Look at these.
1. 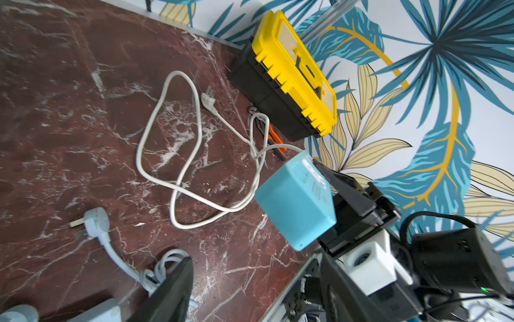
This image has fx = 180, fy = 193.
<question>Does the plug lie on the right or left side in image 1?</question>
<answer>left</answer>
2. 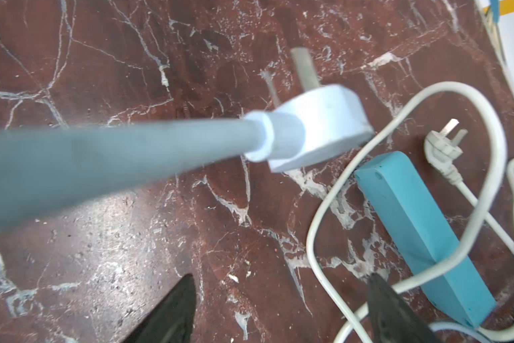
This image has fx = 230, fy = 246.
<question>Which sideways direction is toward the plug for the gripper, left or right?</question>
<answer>right</answer>
